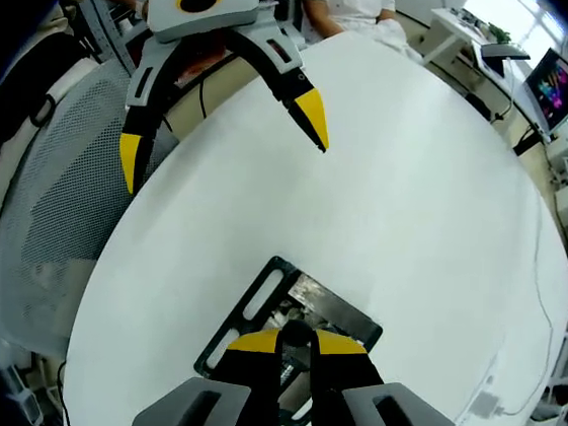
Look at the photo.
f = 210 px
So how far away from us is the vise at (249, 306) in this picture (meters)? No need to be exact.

0.19 meters

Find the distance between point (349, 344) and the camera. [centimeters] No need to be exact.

8 centimeters

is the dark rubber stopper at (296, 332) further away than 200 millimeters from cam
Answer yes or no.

no

